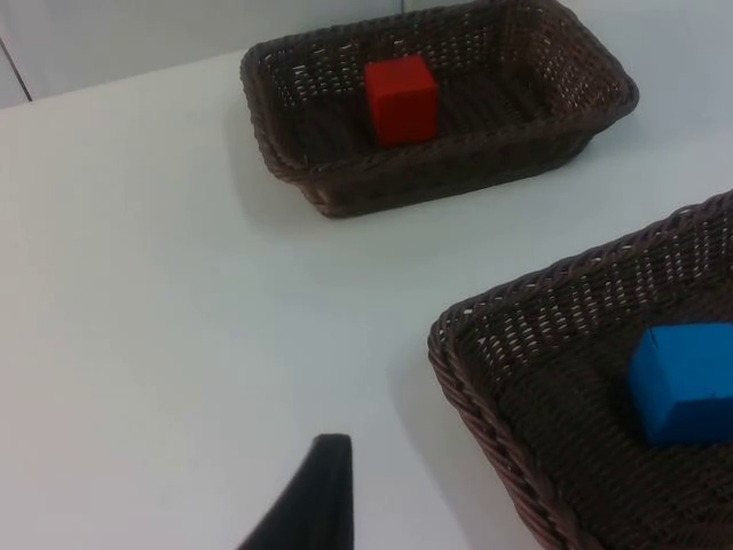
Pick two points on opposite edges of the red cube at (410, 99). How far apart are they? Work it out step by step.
Real span ≈ 5.5 cm
Endpoints: (369, 108), (437, 94)
Span in pixels = √((437 - 369)² + (108 - 94)²) = 69 px
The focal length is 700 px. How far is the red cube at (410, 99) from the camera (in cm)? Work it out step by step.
Depth = focal length × real span / span in pixels = 700 × 5.5 / 69 = 55.8 cm
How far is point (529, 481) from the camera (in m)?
0.35
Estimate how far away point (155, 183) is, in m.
0.61
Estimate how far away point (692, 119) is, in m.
0.62
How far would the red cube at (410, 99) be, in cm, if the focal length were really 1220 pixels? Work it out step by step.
Depth = focal length × real span / span in pixels = 1220 × 5.5 / 69 = 97.2 cm
